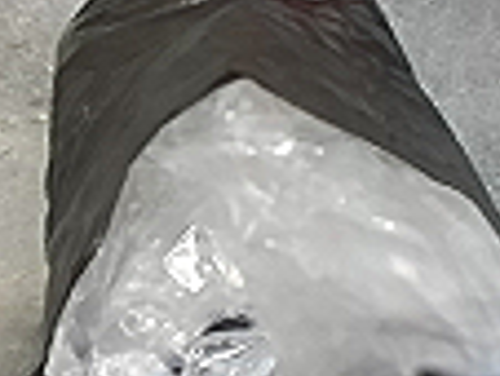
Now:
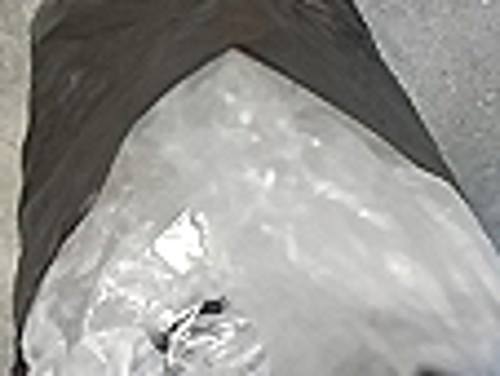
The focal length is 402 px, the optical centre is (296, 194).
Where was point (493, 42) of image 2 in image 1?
out of view
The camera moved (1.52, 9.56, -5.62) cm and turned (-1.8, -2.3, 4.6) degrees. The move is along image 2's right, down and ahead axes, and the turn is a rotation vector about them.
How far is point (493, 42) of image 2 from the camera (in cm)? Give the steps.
Same point in image 1: out of view, so can't triangulate
Depth by eye ≈ 65.6 cm
